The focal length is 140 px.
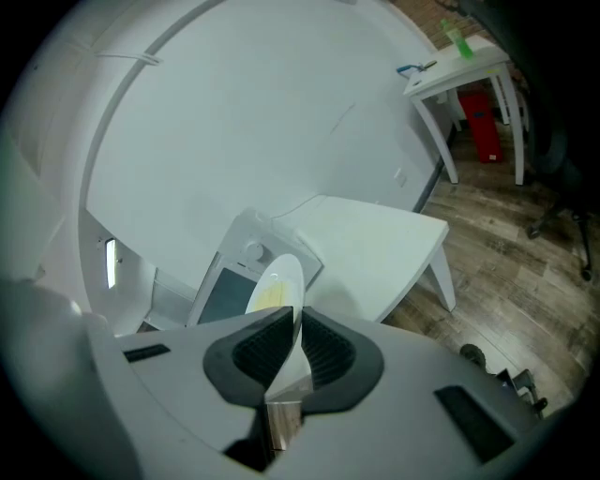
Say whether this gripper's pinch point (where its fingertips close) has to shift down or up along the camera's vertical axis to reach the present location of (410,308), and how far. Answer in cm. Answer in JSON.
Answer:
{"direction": "down", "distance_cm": 39.1}

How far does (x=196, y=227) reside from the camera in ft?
2.099

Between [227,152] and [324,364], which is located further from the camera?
[227,152]

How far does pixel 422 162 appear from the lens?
0.827m

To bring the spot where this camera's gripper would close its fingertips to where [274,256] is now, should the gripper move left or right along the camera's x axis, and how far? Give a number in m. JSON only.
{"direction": "left", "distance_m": 0.051}

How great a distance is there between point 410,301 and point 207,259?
1.280 m

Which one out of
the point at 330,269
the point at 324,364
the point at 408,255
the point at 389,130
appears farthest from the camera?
the point at 389,130

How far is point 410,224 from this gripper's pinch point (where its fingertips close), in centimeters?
27.6

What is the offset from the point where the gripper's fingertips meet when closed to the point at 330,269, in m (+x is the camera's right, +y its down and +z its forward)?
(0.091, 0.026, 0.265)

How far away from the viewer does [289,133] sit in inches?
22.91

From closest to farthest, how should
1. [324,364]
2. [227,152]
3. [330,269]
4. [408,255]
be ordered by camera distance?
1. [324,364]
2. [408,255]
3. [330,269]
4. [227,152]

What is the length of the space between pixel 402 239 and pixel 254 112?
76.3cm

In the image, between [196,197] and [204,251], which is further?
[204,251]

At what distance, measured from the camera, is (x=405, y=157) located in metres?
0.776

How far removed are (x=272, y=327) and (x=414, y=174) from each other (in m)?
1.306

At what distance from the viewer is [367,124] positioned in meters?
0.631

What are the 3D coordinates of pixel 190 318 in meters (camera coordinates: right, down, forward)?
(-0.339, 0.245, 0.348)

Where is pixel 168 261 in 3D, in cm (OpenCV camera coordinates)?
(-76.9, 12.3, 65.8)

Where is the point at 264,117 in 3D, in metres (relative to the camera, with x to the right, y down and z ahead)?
(-0.158, -0.567, 0.528)

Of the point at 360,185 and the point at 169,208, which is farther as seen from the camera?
the point at 360,185

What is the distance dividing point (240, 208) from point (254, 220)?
1.340 ft

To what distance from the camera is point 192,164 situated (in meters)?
0.531

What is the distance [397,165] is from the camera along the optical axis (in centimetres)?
78.4

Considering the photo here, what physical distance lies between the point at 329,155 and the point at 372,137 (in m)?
0.316

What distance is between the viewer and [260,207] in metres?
0.685

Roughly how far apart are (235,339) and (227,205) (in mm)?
702

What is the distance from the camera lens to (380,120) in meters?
0.636
